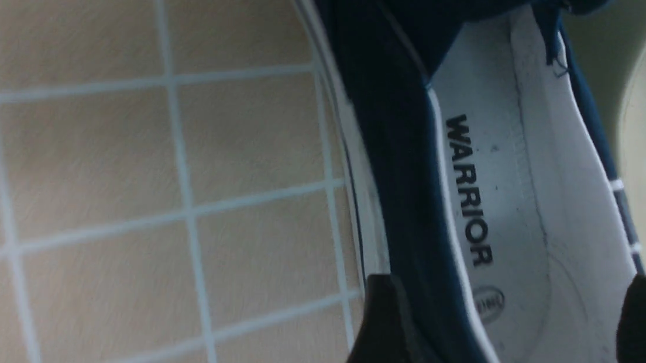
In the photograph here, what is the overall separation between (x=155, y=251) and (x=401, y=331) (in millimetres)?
92

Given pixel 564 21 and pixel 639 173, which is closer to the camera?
pixel 564 21

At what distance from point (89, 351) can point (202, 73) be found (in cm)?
8.8

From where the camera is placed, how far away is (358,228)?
0.183 metres

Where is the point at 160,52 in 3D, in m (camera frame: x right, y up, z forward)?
(-0.048, 0.038, 0.157)

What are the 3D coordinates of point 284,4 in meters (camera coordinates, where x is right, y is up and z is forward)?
(-0.012, 0.057, 0.172)

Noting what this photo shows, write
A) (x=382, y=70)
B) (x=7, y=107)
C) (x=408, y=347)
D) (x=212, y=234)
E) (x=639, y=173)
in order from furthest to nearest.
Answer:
(x=639, y=173)
(x=212, y=234)
(x=7, y=107)
(x=382, y=70)
(x=408, y=347)

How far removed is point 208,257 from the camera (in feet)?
0.538

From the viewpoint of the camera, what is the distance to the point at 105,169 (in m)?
0.152

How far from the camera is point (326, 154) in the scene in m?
0.179

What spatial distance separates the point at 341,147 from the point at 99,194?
78 millimetres

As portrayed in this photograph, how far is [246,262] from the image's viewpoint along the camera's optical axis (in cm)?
16.9

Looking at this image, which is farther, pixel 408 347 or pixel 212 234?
pixel 212 234

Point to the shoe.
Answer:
(498, 192)

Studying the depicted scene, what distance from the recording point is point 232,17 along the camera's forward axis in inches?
6.50

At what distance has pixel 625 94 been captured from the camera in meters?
0.177

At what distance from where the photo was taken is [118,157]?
15.3 cm

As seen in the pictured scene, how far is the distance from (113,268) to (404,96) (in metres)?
0.097
